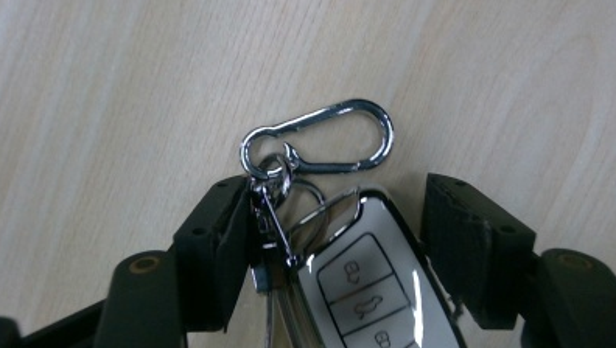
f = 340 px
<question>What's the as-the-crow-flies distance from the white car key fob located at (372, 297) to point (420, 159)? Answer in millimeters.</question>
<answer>approx. 45 millimetres</answer>
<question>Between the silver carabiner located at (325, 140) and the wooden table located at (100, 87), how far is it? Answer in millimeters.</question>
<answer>approx. 71 millimetres</answer>
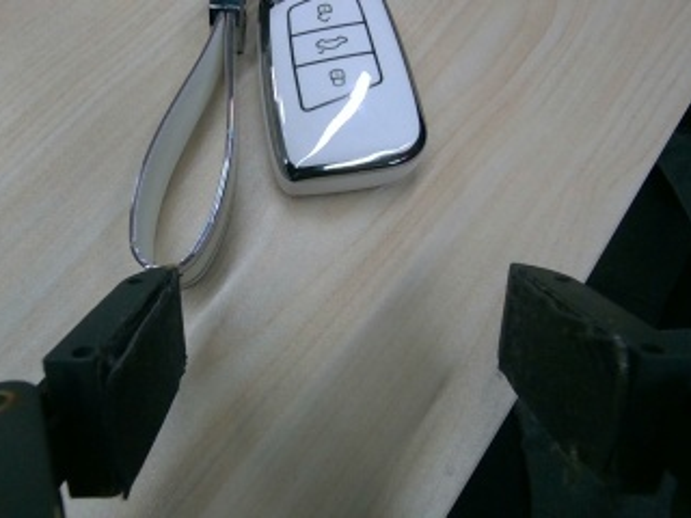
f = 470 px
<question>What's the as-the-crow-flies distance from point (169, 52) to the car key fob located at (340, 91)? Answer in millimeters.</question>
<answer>approx. 56 millimetres</answer>
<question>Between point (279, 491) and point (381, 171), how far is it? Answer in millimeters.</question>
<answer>approx. 81 millimetres</answer>
